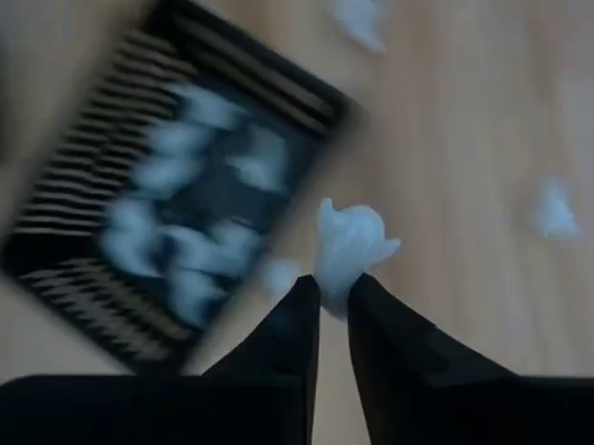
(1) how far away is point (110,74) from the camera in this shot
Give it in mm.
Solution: 215 millimetres.
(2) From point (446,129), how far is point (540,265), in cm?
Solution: 9.0 centimetres.
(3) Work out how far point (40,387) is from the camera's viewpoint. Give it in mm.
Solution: 35 millimetres.
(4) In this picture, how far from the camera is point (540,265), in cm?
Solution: 21.6 centimetres.
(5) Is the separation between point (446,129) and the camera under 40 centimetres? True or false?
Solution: True.
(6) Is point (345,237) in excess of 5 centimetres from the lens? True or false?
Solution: True.
